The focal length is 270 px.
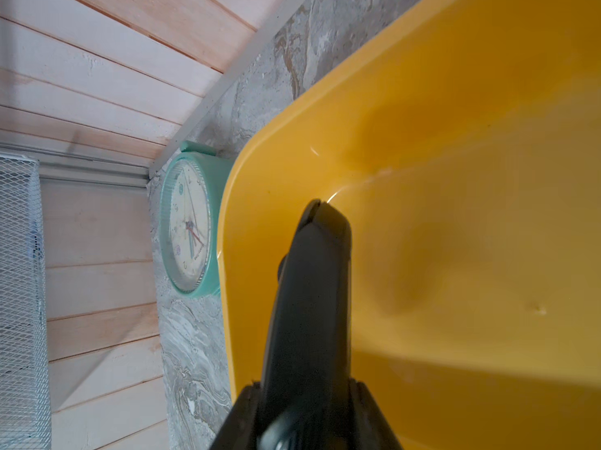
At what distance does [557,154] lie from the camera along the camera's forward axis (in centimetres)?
9.4

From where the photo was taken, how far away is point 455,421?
0.381ft

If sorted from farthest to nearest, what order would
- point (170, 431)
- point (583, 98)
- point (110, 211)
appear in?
point (110, 211), point (170, 431), point (583, 98)

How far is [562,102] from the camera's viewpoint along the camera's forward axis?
0.093 m

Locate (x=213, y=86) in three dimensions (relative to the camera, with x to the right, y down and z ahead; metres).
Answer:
(-0.094, -0.140, 0.305)

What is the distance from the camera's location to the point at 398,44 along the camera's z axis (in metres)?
0.078

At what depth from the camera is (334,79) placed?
0.300 ft

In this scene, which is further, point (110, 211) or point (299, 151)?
point (110, 211)

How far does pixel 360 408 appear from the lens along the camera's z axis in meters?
0.075

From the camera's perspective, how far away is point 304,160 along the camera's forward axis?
131mm

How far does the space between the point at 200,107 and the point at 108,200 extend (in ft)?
0.857

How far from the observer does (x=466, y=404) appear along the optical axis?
11.3 cm

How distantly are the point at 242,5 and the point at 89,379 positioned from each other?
50.4 centimetres

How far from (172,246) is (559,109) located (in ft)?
0.955

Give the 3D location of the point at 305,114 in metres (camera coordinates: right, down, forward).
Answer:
(0.002, -0.038, 0.103)

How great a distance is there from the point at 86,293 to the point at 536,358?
21.02 inches

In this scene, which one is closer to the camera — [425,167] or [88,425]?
[425,167]
